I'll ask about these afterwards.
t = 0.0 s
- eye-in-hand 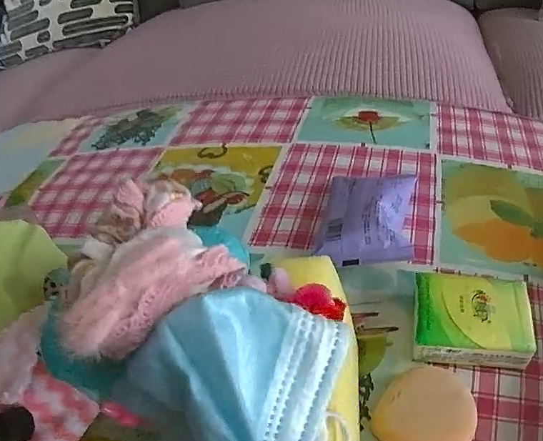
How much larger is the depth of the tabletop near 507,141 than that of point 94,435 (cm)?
13.6 cm
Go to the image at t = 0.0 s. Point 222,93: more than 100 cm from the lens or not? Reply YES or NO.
NO
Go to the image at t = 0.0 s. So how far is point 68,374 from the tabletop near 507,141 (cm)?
37.4 cm
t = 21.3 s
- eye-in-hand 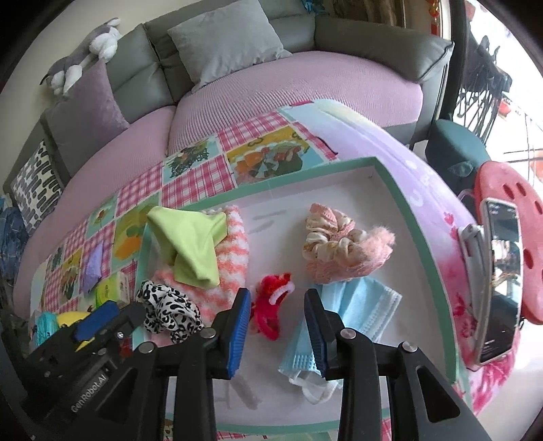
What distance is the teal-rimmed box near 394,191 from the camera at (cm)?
17.9 cm
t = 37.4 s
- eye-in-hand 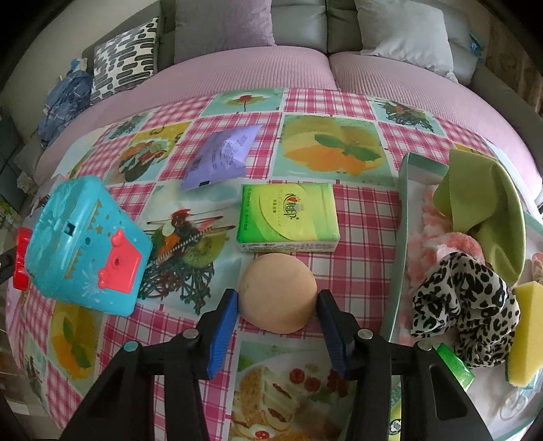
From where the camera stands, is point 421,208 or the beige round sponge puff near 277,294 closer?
the beige round sponge puff near 277,294
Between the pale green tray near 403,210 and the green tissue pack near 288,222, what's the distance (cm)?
8.2 cm
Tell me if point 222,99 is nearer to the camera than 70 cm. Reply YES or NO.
YES
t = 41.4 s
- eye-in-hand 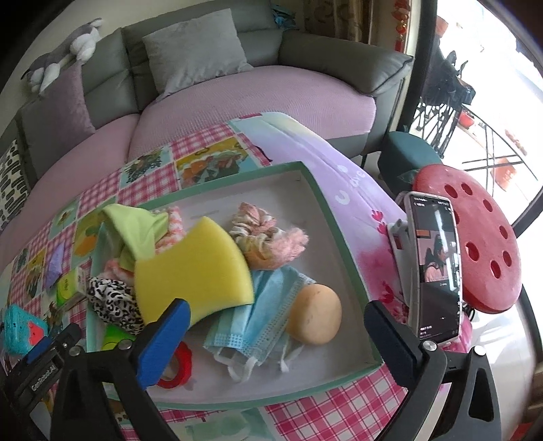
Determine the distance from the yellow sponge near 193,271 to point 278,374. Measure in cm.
11.3 cm
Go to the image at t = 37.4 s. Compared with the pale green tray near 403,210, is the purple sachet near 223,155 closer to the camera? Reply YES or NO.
NO
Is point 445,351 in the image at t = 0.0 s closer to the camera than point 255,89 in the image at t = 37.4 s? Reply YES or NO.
YES
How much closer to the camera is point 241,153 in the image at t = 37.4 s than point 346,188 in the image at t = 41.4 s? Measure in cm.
8.6 cm
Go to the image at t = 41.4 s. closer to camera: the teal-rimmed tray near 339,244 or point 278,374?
point 278,374
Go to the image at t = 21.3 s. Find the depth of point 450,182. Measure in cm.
53.0 cm
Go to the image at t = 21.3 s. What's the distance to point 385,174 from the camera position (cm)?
18.6 cm
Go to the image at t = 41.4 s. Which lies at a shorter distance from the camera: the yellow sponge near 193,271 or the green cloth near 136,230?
the yellow sponge
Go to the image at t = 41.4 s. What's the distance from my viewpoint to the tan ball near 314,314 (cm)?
14.6 cm
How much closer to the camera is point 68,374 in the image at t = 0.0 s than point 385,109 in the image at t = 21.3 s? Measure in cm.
30.4 cm
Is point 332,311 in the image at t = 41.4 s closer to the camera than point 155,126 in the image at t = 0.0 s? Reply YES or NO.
YES
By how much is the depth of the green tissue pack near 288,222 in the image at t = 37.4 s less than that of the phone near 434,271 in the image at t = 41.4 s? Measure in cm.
3.4 cm
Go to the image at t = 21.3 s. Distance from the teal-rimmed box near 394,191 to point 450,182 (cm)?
64.1 cm
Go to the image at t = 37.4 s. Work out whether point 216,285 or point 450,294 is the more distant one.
point 216,285
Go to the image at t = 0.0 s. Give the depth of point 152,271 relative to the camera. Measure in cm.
13.2 cm
